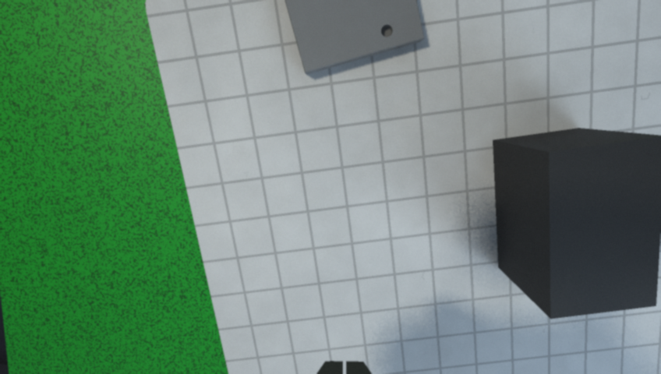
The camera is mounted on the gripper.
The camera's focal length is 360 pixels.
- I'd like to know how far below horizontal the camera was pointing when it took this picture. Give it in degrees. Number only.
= 77
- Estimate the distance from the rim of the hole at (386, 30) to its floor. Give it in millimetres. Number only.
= 5
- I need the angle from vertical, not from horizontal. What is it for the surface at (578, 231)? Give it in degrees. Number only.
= 90
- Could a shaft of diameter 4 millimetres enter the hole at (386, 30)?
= yes
